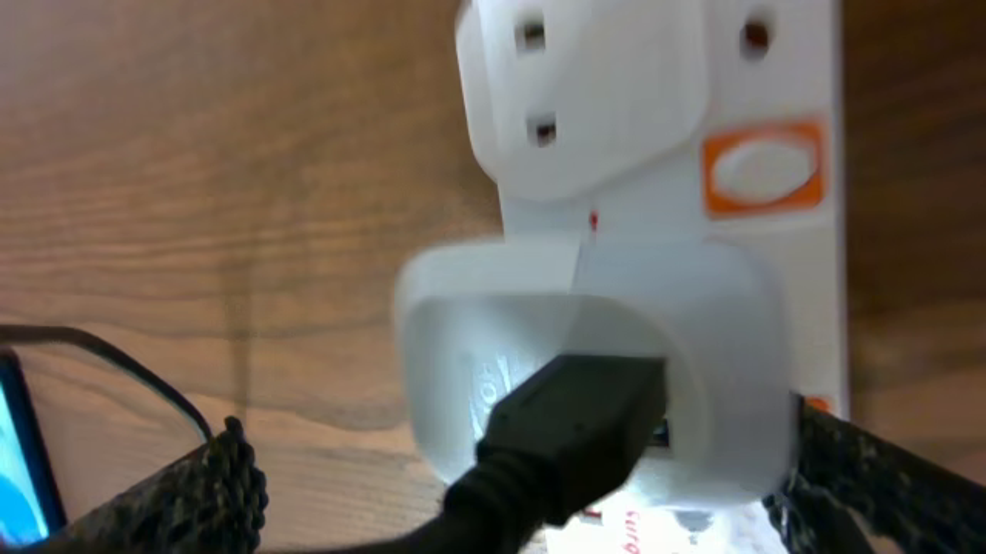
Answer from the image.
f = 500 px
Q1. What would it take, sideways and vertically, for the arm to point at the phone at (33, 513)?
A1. left 26.9 centimeters; down 17.9 centimeters

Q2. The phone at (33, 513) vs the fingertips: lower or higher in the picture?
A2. lower

